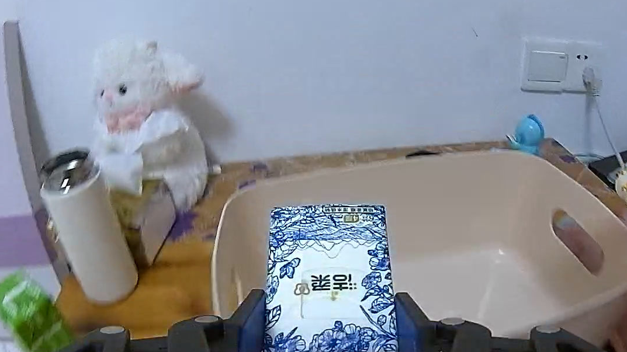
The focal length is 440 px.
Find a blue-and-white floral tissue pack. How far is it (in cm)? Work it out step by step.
Pixel: (329, 275)
Endpoints: (266, 289), (392, 285)
Span in the image = sqrt((392 - 266)^2 + (289 - 285)^2) = 126 px
True span: about 4.3 cm
Distance from the camera = focal length * true span / span in the image = 440 * 4.3 / 126 = 15.0 cm
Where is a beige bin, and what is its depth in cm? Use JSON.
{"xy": [475, 248], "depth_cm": 44.5}
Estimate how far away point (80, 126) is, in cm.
60.6
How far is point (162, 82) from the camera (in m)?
0.51
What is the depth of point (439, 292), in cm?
40.7
